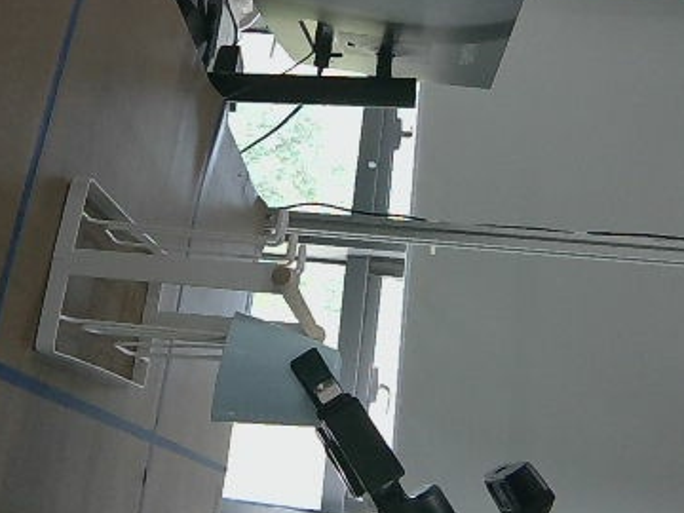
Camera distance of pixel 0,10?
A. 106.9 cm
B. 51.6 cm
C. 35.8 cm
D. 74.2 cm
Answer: B. 51.6 cm
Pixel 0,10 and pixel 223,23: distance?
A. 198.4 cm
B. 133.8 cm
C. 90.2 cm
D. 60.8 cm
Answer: C. 90.2 cm
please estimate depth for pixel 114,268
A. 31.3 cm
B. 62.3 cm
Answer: B. 62.3 cm
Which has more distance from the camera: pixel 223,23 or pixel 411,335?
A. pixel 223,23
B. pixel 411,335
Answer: B. pixel 411,335
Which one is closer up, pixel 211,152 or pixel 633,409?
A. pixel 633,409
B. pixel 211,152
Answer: B. pixel 211,152
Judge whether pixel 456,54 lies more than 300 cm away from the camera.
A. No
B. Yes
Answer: A. No
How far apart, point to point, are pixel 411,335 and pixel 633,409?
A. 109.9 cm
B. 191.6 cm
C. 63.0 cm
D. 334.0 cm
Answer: C. 63.0 cm
